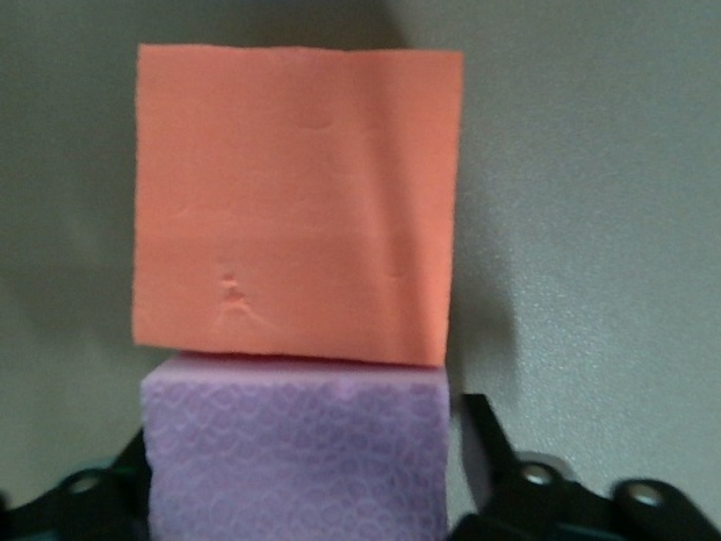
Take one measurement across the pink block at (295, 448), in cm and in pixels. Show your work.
Physical size ≈ 6.0 cm
Opposite edges: (145, 448), (447, 448)
Size in pixels = 447 - 145 = 302 px
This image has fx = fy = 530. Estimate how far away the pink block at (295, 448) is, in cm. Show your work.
Depth = focal length * physical size / size in pixels = 530 * 6.0 / 302 = 10.5 cm
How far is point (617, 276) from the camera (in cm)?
15.4
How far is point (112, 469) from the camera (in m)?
0.114
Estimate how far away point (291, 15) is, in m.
0.154
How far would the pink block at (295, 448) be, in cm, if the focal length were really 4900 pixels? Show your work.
Depth = focal length * physical size / size in pixels = 4900 * 6.0 / 302 = 97.4 cm
